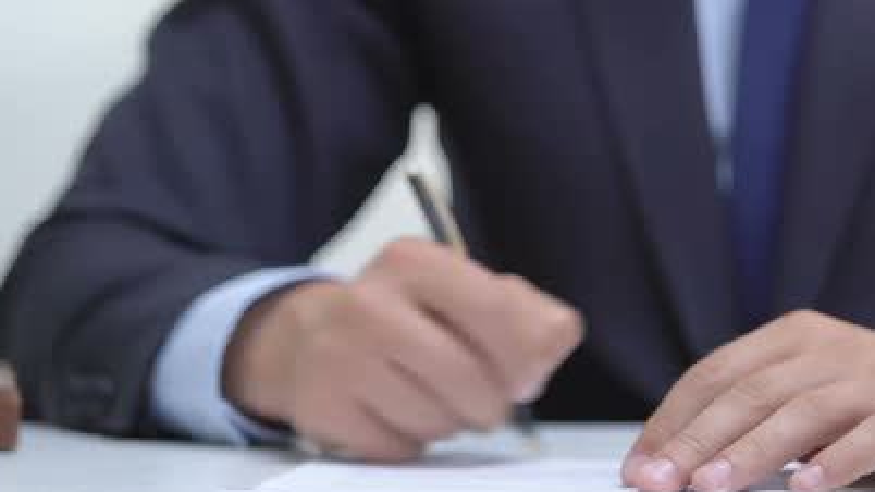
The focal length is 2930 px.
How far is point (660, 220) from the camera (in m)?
1.37
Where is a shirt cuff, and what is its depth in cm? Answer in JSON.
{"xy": [205, 362], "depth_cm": 121.7}
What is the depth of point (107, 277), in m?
1.29
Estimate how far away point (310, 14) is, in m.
1.49
